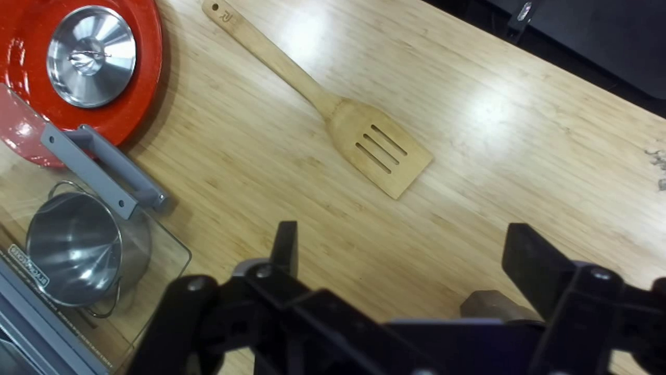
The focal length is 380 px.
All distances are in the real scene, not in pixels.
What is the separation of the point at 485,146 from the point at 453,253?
11.1cm

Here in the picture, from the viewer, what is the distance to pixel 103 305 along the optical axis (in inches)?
16.50

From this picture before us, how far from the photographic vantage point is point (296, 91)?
0.41 metres

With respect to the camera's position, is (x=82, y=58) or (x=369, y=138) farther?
(x=82, y=58)

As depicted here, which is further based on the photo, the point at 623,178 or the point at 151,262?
the point at 151,262

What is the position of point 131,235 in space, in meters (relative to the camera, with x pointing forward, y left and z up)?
(0.406, 0.214, -0.049)

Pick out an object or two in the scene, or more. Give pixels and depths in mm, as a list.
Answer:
- oven door handle [91,174]: 371 mm
- spatula [328,106]: 398 mm
- steel pot [73,250]: 432 mm

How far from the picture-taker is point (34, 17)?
47.0 cm

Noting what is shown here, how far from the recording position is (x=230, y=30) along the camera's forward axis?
422mm

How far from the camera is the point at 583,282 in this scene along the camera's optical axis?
0.11 meters

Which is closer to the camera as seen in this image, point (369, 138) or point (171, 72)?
point (369, 138)

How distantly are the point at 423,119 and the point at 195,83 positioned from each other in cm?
25.7

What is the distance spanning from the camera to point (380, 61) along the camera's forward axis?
0.39 meters

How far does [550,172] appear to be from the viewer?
14.25 inches

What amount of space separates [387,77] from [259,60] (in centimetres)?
14.1

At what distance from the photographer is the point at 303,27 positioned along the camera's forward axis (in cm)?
41.0

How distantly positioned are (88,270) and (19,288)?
0.205 feet

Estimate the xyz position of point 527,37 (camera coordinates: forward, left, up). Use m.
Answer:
(0.431, -0.219, 0.172)
